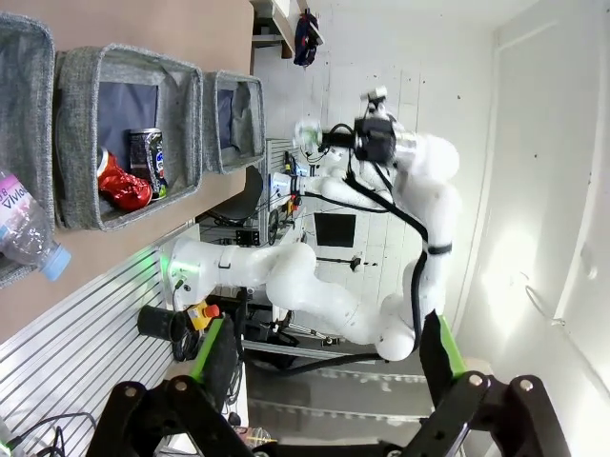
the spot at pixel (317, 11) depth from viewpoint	3.1 m
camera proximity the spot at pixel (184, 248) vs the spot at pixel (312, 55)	the spot at pixel (184, 248)
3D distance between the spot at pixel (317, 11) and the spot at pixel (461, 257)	3.2 m
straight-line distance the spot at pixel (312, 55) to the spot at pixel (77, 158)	2.6 m
